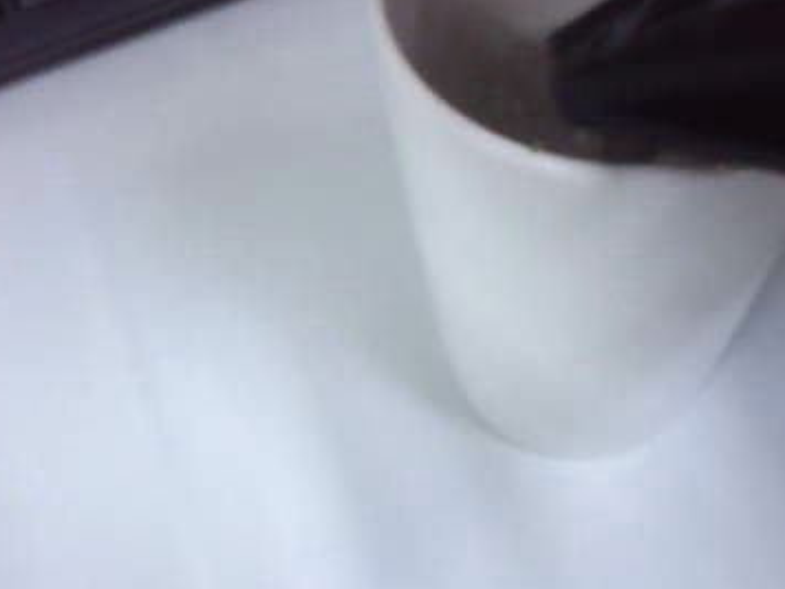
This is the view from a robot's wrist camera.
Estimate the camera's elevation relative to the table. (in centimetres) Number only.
23.7
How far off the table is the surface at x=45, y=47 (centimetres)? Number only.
1.6
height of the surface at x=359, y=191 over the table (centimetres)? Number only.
0.0
